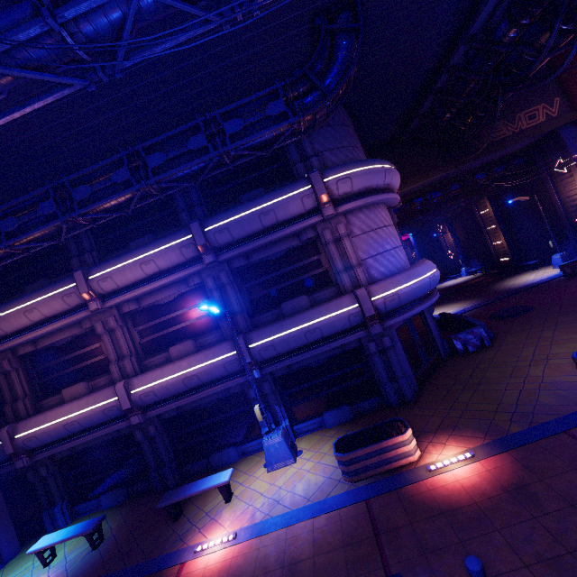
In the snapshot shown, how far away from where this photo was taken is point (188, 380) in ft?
35.7

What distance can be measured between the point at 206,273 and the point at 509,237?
29.0 metres

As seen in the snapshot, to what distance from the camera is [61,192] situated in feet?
29.3

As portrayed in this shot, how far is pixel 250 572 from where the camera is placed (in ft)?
21.1

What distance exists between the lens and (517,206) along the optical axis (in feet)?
82.9

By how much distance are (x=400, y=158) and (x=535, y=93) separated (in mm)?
9436

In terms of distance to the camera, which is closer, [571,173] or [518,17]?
[518,17]

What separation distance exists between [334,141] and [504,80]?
7.89m

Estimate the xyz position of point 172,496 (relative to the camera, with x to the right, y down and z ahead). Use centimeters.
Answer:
(-378, 679, 942)

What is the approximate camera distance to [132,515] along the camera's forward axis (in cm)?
1072

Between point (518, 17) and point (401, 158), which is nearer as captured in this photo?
point (518, 17)

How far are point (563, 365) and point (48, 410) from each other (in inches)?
751

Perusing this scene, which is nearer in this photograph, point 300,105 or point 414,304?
point 300,105

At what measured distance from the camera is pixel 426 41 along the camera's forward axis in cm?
1124

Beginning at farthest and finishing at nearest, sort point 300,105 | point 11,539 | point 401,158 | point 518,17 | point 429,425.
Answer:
point 401,158
point 11,539
point 518,17
point 429,425
point 300,105

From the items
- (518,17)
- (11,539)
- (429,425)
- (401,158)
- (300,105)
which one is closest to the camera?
(300,105)

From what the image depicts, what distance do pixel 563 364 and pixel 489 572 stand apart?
309 inches

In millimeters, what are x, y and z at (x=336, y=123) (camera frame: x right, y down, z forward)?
(2027, -6953, 12125)

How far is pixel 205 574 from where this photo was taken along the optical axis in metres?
6.84

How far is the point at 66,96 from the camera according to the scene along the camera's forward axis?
25.8 ft

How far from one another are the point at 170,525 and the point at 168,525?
0.43 ft

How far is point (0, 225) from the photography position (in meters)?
8.84

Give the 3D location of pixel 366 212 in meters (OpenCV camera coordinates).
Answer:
(3.21, -3.13, 11.87)
